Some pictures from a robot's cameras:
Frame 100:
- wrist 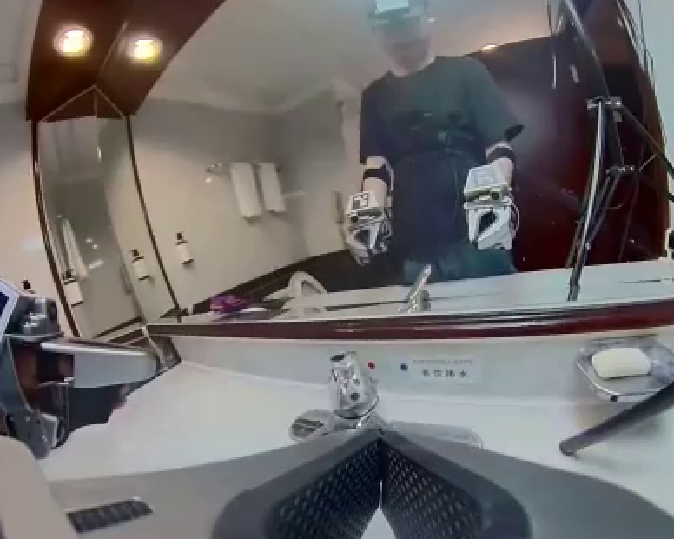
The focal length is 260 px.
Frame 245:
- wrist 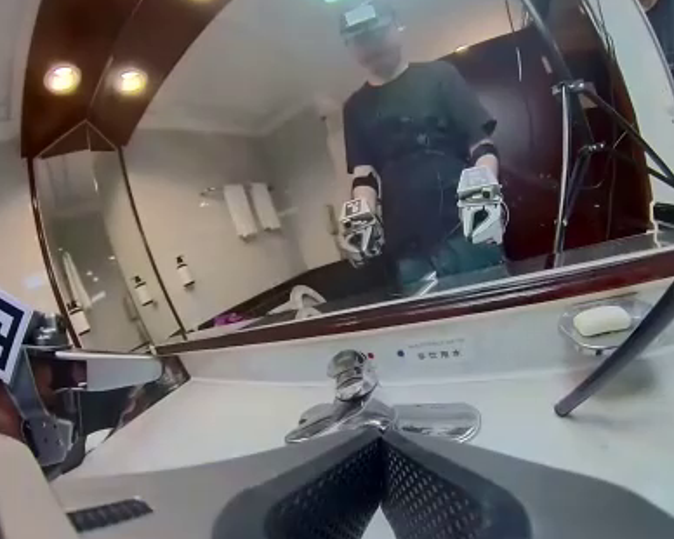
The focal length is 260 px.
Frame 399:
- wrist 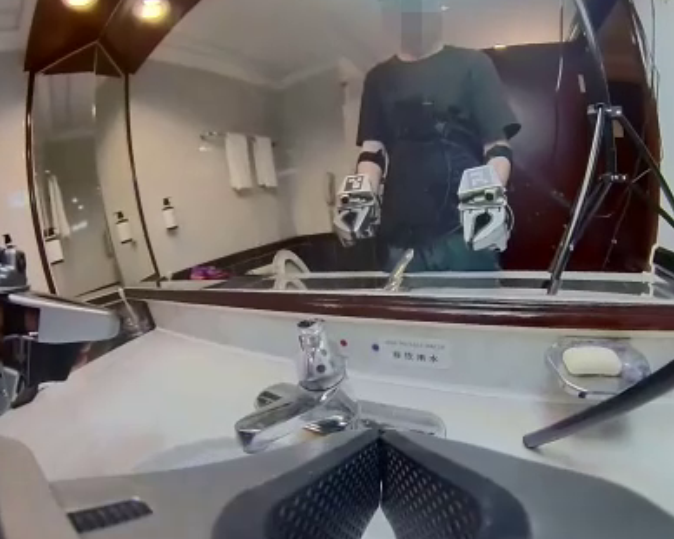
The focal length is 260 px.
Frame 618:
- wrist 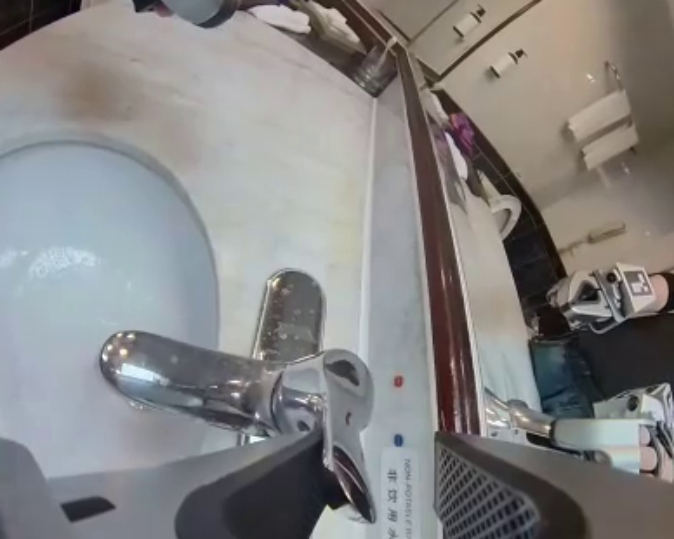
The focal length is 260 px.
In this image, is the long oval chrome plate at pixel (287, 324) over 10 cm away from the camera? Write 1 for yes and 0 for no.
1
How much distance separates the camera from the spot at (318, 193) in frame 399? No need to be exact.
200 cm
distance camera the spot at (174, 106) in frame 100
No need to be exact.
143 cm
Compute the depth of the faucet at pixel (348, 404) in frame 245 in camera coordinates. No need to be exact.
28 cm
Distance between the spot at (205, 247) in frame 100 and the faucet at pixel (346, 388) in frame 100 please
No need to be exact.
152 cm
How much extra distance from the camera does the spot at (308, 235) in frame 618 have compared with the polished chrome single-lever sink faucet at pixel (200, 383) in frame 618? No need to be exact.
20 cm
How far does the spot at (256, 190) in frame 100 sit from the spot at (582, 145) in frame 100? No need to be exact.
196 cm
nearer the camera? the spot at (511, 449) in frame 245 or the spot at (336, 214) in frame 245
the spot at (511, 449) in frame 245
